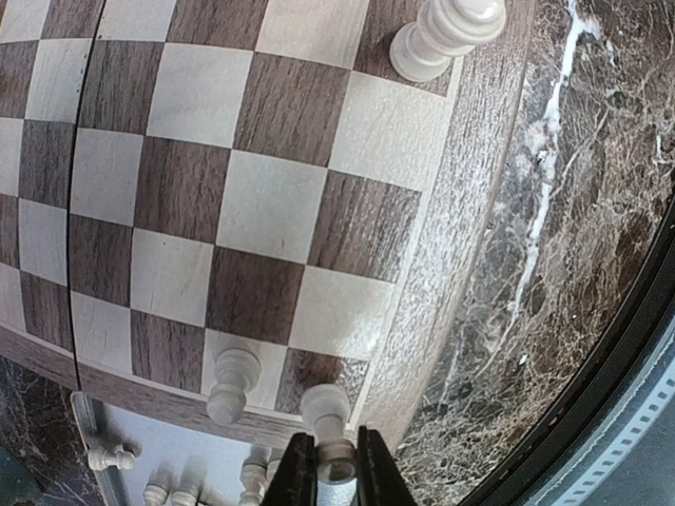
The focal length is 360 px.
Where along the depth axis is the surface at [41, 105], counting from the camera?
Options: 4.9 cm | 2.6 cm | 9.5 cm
9.5 cm
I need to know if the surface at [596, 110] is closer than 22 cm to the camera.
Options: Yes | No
Yes
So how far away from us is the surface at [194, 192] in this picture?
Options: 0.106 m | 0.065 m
0.106 m
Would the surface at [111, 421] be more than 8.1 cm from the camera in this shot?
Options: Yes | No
Yes
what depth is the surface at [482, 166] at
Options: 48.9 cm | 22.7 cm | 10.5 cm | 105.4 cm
10.5 cm
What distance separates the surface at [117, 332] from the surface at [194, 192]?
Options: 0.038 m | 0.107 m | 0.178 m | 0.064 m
0.064 m
